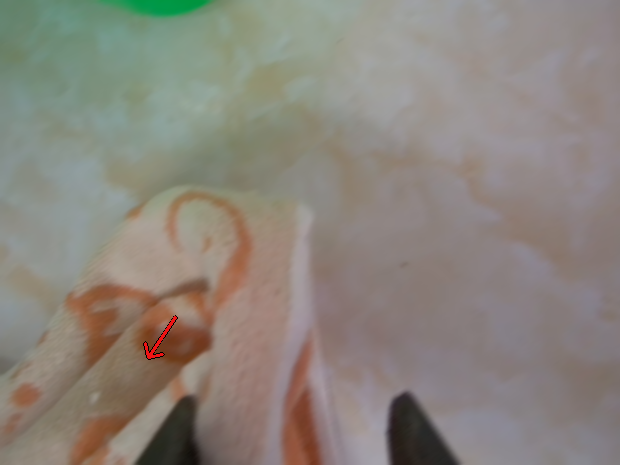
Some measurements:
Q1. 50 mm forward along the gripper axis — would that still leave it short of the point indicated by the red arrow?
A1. No.

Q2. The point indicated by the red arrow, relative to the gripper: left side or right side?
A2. Left.

